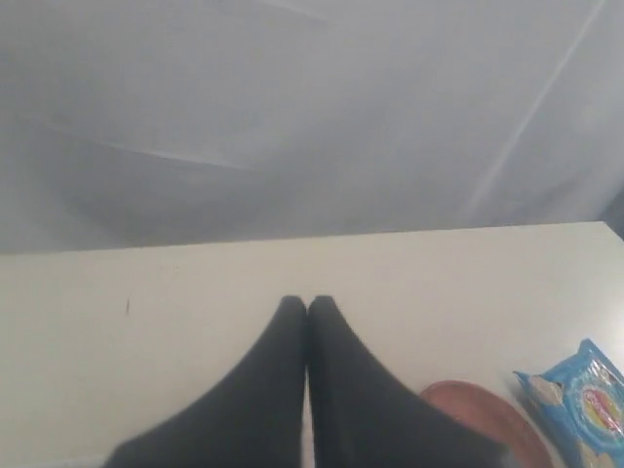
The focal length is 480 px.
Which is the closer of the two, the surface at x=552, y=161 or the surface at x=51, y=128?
the surface at x=51, y=128

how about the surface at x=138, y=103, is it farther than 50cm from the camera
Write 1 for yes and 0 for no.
1

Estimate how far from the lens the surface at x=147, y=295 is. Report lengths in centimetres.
~48.6cm

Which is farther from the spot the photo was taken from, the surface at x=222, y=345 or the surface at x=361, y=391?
the surface at x=222, y=345

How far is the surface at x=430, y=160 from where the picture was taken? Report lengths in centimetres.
~101.0cm

